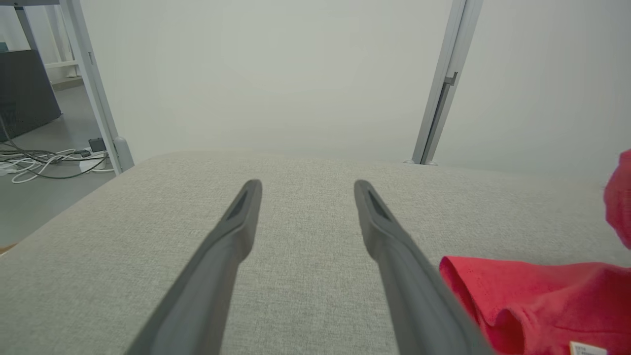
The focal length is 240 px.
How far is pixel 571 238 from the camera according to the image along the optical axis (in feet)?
0.90

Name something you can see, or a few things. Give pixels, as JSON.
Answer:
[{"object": "garment", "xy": [542, 296]}]

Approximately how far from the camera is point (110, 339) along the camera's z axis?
168 mm

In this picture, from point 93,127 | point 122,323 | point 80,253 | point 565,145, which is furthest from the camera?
point 93,127

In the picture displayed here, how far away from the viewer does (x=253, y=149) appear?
810mm

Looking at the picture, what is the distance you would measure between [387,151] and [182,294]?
76.1cm

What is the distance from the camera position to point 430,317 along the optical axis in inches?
2.16

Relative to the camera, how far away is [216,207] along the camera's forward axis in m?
0.31

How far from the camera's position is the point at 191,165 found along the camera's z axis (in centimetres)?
42.3

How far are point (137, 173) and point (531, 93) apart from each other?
0.95 m

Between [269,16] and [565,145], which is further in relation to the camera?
[565,145]

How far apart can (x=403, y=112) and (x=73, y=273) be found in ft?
2.43

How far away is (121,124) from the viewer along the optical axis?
2.743ft

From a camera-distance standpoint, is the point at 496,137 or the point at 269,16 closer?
the point at 269,16

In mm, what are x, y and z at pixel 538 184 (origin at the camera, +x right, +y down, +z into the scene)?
(384, 28, 405)

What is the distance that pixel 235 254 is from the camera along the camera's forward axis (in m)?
0.07

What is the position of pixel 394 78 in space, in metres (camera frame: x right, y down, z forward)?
(0.217, -0.249, 0.667)

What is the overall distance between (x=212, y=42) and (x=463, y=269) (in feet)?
2.52
